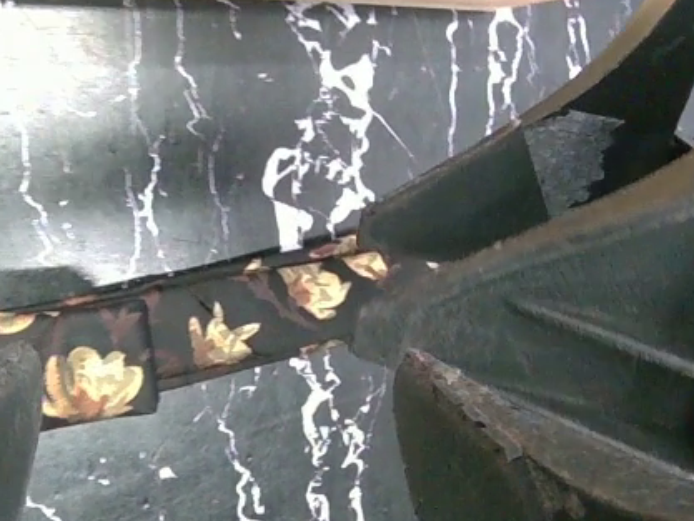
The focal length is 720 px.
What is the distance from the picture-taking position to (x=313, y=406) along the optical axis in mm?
311

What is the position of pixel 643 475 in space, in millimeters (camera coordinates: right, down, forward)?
(33, 25, 88)

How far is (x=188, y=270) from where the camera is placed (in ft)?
0.851

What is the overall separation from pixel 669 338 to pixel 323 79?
0.577 feet

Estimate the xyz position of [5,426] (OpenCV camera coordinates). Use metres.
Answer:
(-0.060, 0.029, 0.118)

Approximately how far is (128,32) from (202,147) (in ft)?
0.155

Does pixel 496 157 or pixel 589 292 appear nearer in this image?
pixel 589 292

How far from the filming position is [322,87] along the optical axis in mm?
291

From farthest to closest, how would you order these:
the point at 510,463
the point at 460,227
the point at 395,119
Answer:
the point at 395,119
the point at 460,227
the point at 510,463

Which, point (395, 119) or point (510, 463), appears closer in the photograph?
point (510, 463)

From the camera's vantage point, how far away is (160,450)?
0.262m

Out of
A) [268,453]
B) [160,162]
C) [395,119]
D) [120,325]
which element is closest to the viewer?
[120,325]

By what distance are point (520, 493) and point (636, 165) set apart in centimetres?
14.8

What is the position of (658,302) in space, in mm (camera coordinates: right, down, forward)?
(62, 9, 157)

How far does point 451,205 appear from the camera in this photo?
0.220m

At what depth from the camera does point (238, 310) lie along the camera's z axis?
8.14 inches

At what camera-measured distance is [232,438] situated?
284mm

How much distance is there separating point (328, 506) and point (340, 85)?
0.184 metres

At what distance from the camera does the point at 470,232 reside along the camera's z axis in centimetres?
22.4

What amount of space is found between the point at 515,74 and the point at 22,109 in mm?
245

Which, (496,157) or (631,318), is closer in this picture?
(631,318)

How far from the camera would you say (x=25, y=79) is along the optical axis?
21.2cm

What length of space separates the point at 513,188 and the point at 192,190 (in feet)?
0.361
